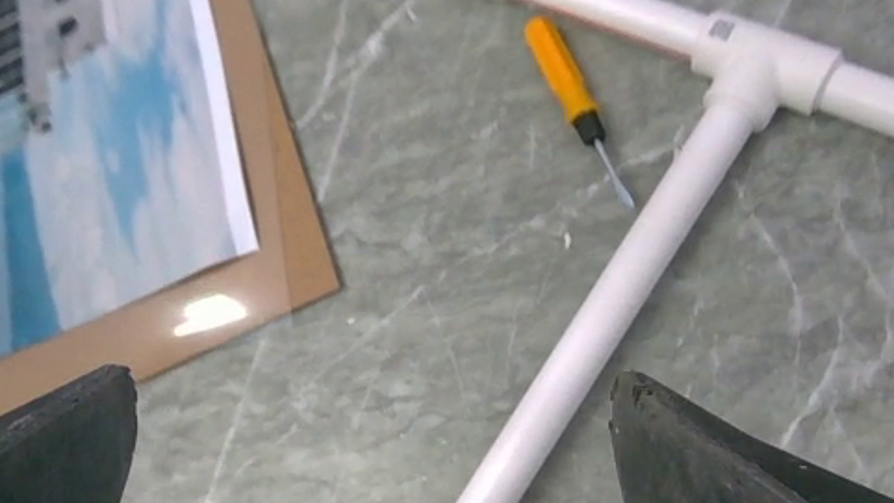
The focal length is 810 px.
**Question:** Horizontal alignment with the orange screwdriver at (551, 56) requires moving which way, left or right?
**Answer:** right

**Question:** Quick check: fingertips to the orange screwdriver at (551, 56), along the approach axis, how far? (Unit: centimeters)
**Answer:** 30.7 cm

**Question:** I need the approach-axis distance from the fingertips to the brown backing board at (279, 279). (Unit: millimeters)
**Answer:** 231 mm

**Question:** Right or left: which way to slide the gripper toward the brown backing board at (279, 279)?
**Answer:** left

